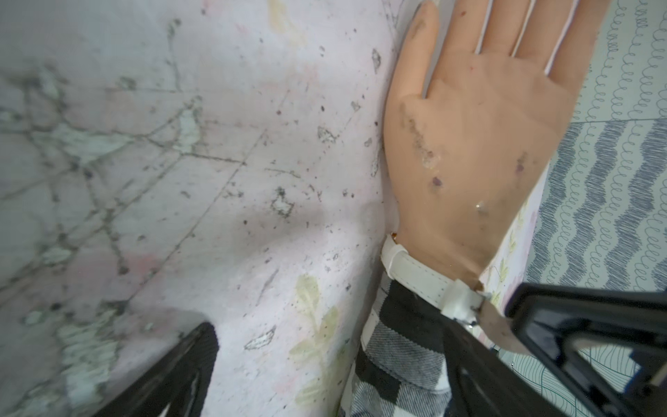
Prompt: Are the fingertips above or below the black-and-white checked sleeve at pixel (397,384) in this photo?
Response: above

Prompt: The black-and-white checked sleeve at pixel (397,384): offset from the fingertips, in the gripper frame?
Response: 1.6 in right, then 2.4 in down, then 0.6 in forward

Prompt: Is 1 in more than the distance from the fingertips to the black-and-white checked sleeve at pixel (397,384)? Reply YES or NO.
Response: NO

